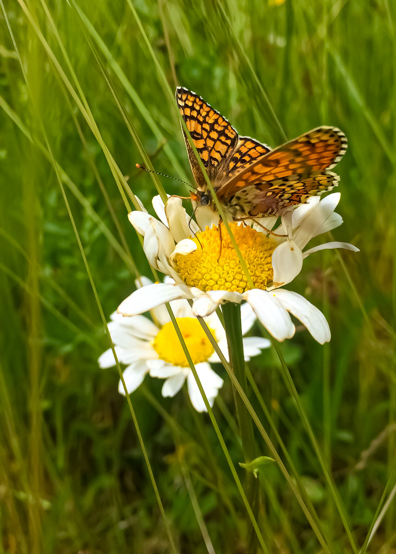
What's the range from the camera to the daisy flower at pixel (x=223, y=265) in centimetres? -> Approximately 9.0 centimeters.
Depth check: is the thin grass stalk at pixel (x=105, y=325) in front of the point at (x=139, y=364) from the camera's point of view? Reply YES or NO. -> YES.
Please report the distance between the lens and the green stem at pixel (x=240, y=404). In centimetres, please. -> Approximately 8.3 centimeters.
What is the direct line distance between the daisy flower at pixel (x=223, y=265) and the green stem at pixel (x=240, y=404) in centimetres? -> Approximately 2.0 centimeters.
